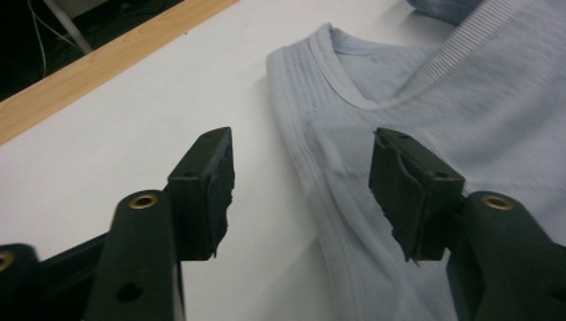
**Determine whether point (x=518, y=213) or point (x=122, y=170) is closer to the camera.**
point (x=518, y=213)

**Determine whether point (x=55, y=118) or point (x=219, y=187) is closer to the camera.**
point (x=219, y=187)

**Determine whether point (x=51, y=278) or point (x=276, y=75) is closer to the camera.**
point (x=51, y=278)

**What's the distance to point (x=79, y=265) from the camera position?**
6.4 centimetres

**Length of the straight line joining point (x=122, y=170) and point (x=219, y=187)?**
13.6 centimetres

